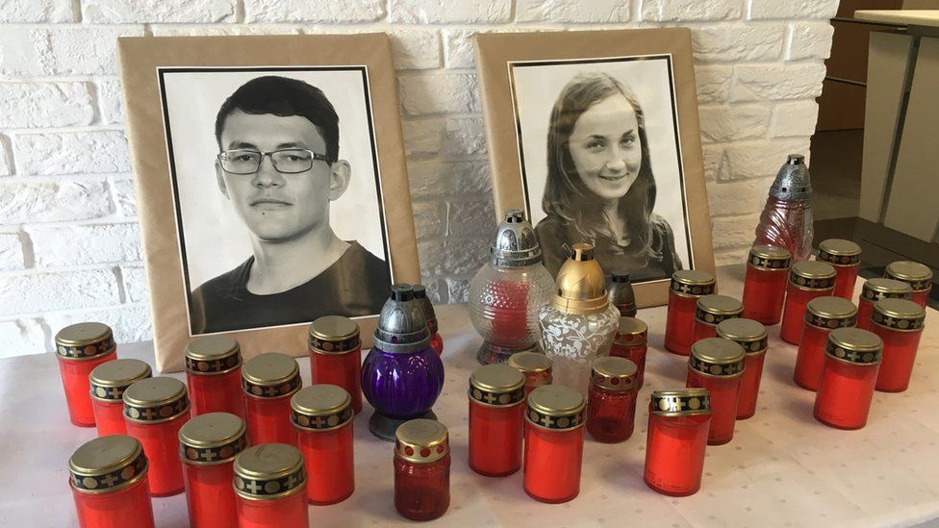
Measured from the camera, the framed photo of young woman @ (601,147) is 1.57 meters away.
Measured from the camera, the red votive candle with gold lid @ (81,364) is 1.28 meters away.
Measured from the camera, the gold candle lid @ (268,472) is 1.05 meters away.
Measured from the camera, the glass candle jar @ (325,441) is 1.15 meters away.
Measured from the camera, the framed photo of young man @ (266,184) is 1.44 meters away.
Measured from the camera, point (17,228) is 1.46 meters away.
